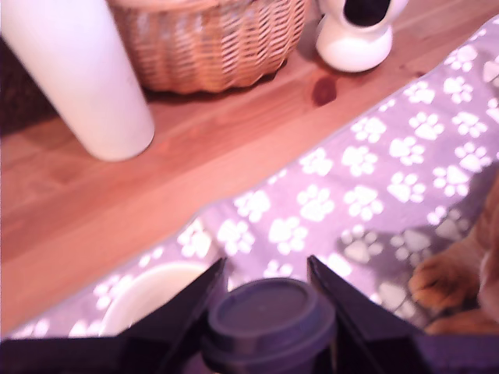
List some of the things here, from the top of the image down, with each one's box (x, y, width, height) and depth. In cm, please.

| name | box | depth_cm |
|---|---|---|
| wicker basket | [108, 0, 198, 94] | 29.8 |
| white cylinder | [2, 0, 152, 161] | 23.4 |
| white robot figurine | [316, 0, 92, 72] | 35.0 |
| white bowl | [99, 262, 109, 74] | 21.6 |

